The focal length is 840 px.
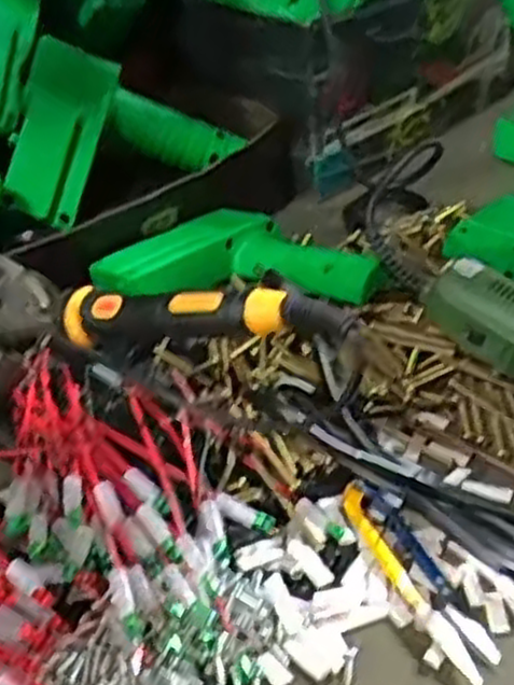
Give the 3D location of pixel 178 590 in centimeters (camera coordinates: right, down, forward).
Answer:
(-3.0, 9.6, 31.7)

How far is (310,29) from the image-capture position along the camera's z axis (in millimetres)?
517

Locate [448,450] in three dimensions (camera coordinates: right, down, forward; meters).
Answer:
(0.091, 0.052, 0.395)

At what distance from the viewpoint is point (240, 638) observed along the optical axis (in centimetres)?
31.6

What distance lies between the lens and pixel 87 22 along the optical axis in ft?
1.79

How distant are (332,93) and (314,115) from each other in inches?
0.74

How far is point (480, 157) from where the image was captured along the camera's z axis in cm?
60.9

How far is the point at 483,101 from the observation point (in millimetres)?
674

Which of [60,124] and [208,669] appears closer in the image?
[208,669]

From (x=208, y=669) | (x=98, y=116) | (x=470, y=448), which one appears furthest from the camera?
(x=98, y=116)

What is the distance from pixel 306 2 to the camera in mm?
522

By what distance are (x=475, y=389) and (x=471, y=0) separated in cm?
31.4

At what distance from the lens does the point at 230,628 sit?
1.043ft

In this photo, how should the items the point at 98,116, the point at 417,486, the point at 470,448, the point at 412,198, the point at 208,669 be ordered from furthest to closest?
the point at 412,198
the point at 98,116
the point at 470,448
the point at 417,486
the point at 208,669

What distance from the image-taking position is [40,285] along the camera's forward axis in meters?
0.42

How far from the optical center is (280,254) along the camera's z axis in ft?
1.57

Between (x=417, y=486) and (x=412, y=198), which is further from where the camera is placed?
(x=412, y=198)

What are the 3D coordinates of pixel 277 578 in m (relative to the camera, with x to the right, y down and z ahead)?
(0.008, 0.096, 0.334)

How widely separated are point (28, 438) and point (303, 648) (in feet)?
0.51

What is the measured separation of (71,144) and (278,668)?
33.8 centimetres

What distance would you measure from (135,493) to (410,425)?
0.14 m

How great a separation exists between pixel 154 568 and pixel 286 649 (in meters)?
0.06

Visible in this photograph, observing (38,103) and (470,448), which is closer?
(470,448)
